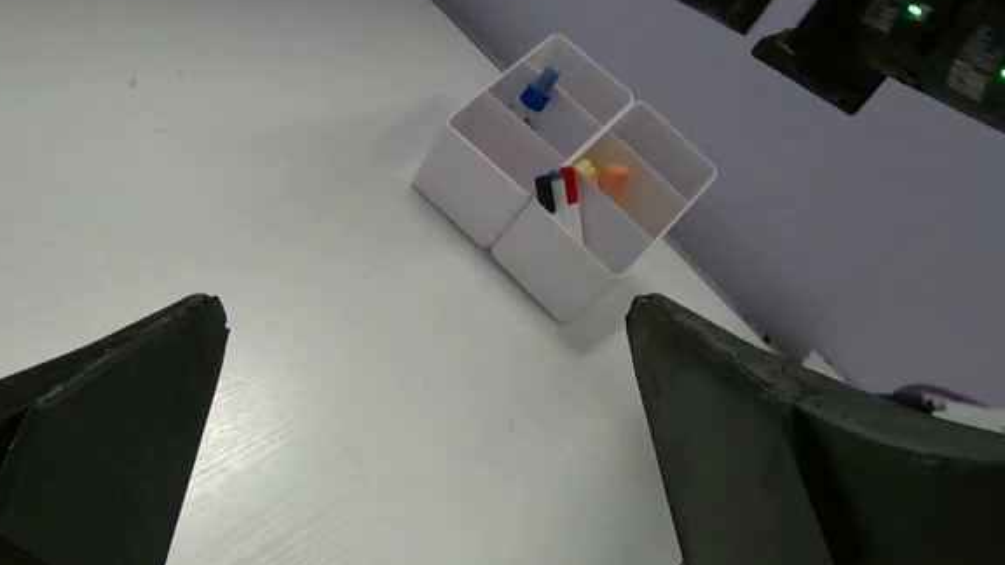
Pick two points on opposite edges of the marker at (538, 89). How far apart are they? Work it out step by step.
Real span ≈ 4.9 cm
Opposite edges: (522, 118), (552, 66)
Span in the image = sqrt((552 - 522)^2 + (118 - 66)^2) = 60 px
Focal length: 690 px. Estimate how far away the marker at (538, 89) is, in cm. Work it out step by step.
Depth = focal length * real span / span in the image = 690 * 4.9 / 60 = 56.4 cm
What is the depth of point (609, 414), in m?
0.518
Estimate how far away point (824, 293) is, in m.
0.720
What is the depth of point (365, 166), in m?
0.572
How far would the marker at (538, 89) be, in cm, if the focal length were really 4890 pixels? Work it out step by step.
Depth = focal length * real span / span in the image = 4890 * 4.9 / 60 = 399.4 cm
